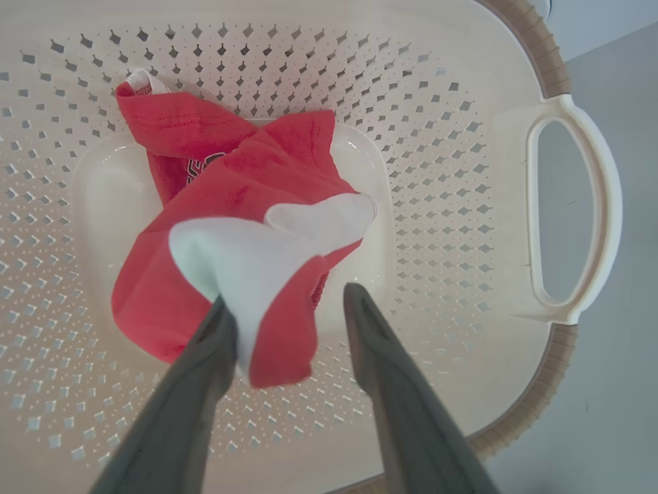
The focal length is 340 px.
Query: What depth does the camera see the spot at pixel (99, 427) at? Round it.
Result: roughly 18 cm
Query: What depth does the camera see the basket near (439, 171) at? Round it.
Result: roughly 20 cm
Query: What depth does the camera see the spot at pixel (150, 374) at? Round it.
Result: roughly 22 cm
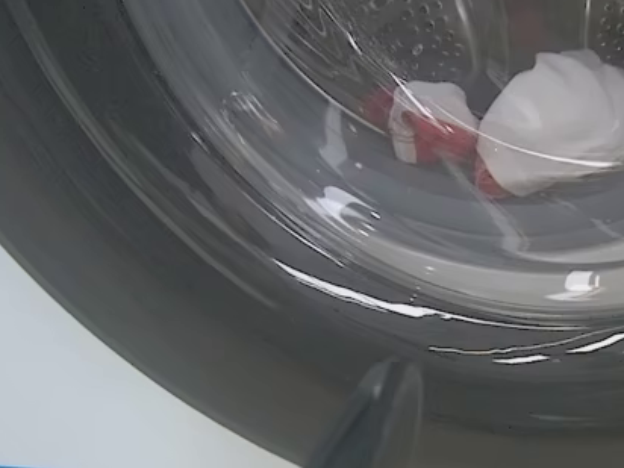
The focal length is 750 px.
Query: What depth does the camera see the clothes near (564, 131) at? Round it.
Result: roughly 35 cm
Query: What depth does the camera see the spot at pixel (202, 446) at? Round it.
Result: roughly 44 cm
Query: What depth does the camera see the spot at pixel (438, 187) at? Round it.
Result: roughly 36 cm
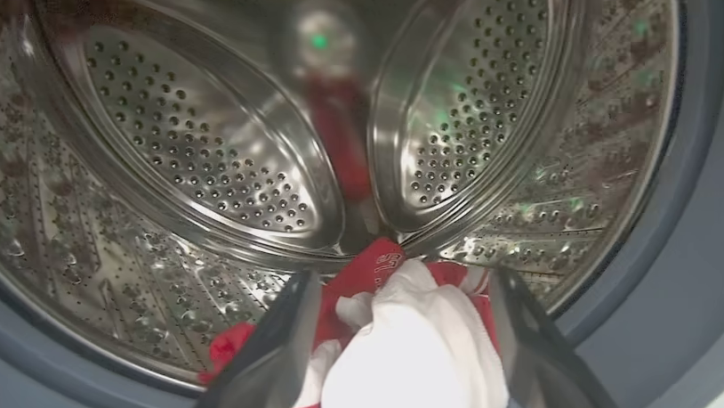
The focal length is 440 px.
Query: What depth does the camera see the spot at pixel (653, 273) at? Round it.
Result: roughly 15 cm
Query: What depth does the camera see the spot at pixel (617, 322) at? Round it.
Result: roughly 17 cm
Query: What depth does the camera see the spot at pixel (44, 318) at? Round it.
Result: roughly 23 cm
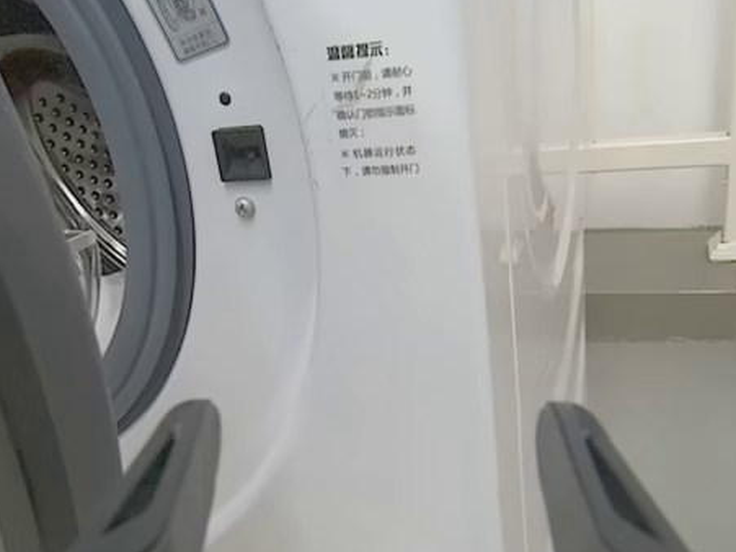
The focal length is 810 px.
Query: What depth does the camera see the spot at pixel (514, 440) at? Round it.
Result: roughly 33 cm
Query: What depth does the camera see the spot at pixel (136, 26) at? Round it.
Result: roughly 30 cm
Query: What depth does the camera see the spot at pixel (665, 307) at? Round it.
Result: roughly 99 cm
